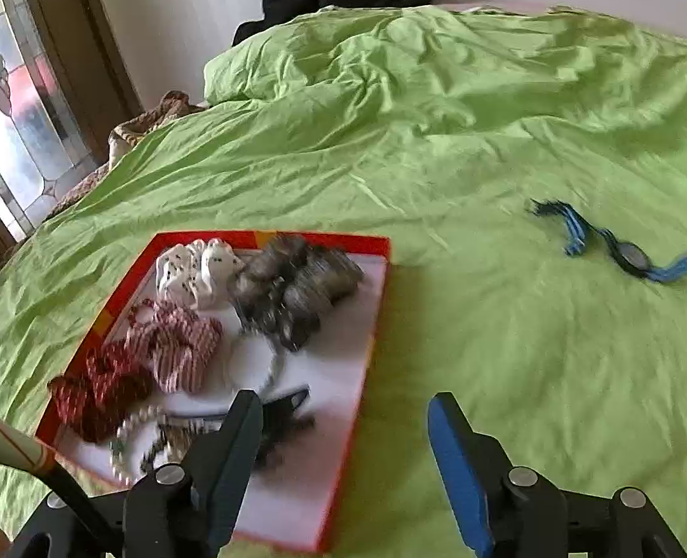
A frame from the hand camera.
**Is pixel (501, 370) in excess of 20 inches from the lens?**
no

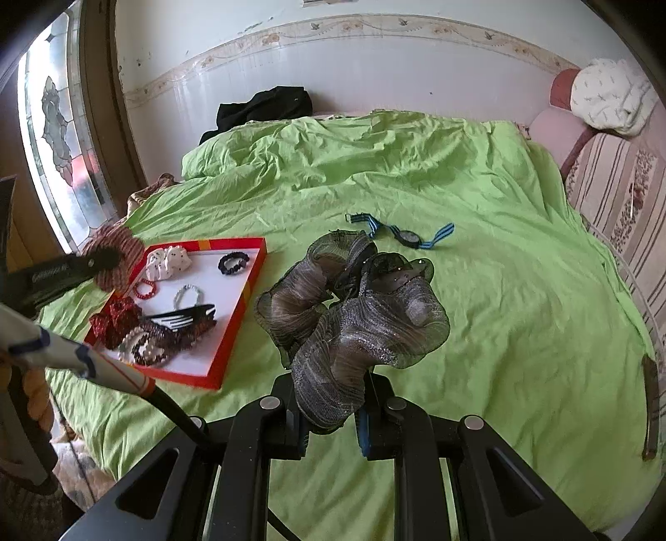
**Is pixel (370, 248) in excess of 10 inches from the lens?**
no

